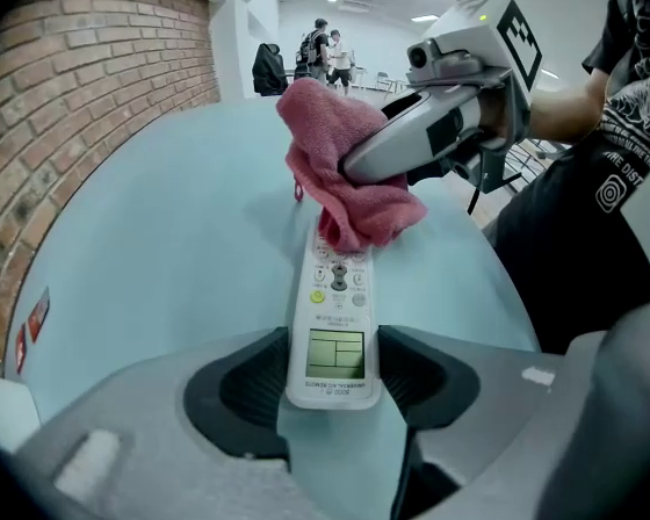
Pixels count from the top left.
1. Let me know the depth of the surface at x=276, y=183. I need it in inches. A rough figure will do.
8 in
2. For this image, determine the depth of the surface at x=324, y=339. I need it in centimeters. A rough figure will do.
9 cm
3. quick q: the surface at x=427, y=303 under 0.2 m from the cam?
yes
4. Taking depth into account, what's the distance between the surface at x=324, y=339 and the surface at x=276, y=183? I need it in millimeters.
175 mm
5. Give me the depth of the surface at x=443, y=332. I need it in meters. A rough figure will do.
0.12 m
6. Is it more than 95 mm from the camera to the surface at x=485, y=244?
yes
